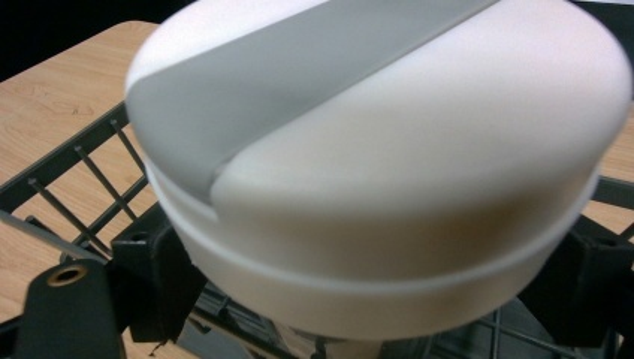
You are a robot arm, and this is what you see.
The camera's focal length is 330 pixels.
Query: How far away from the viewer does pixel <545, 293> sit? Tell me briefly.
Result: Measured from the camera, pixel <545, 293> is 0.071 m away.
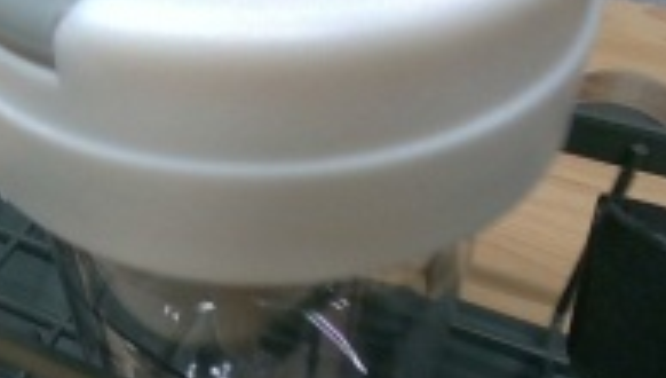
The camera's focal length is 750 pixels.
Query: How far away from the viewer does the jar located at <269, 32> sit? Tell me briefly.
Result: Measured from the camera, the jar located at <269, 32> is 0.066 m away.
